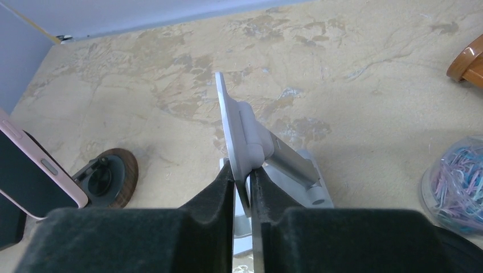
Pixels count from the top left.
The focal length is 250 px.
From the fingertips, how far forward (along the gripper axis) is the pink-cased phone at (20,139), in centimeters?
around 4.5 centimeters

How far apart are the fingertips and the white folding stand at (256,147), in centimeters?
around 2.1 centimeters

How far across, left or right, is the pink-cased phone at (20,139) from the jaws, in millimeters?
185 millimeters left

